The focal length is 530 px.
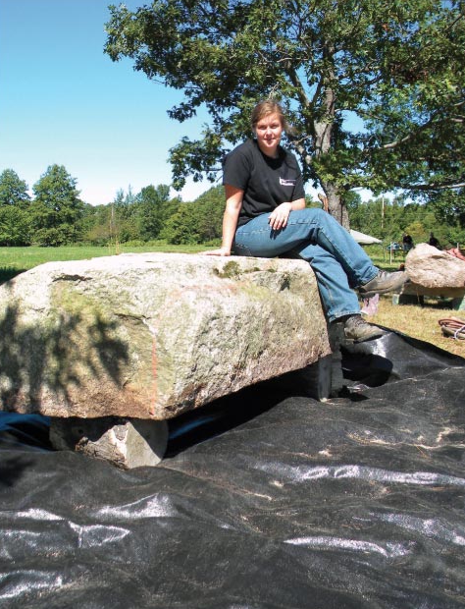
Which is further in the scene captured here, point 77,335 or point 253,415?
point 253,415

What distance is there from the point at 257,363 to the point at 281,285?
0.55 m

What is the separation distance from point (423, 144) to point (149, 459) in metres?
9.25

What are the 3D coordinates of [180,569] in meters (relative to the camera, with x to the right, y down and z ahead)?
(-0.19, 0.99, 1.99)

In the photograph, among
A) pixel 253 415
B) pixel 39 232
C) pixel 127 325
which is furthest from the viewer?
pixel 39 232

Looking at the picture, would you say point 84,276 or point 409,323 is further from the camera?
point 409,323

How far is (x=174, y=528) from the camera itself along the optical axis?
220cm

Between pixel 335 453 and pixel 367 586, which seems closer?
pixel 367 586

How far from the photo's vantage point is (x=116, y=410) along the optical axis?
2.76 metres

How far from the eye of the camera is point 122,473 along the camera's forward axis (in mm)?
2614

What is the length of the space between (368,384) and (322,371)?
0.73m

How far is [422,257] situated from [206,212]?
47.2 ft

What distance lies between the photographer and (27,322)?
2.74 m

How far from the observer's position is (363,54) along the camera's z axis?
8855mm

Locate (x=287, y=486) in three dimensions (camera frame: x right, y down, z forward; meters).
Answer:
(0.28, 0.92, 2.68)

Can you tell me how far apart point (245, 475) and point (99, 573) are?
0.96 metres

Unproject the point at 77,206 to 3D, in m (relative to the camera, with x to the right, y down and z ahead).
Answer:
(-2.32, -1.47, 7.99)

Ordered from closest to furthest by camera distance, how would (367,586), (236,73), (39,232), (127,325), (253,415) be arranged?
1. (367,586)
2. (127,325)
3. (253,415)
4. (39,232)
5. (236,73)

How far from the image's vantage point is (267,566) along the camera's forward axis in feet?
6.43

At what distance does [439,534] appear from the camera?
2302 mm

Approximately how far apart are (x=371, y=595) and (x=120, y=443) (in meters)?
1.48

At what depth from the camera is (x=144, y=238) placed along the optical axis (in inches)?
302

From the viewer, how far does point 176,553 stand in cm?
208
